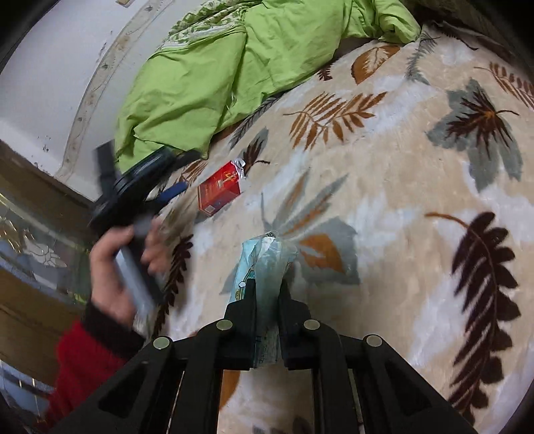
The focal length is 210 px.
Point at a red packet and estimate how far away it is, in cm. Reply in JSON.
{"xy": [219, 189], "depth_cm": 28.7}
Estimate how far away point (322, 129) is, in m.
0.235
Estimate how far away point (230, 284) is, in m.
0.223
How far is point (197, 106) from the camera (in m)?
0.375
